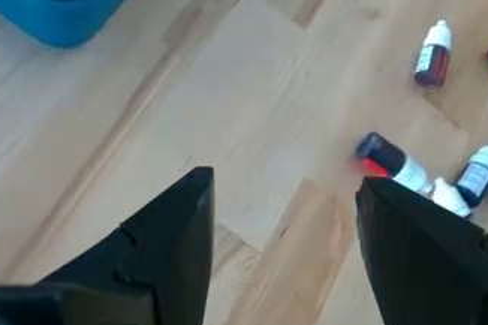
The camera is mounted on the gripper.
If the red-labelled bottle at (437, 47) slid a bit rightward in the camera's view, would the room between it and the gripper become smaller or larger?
Larger.
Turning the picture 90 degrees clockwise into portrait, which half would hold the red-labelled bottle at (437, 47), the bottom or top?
Bottom.
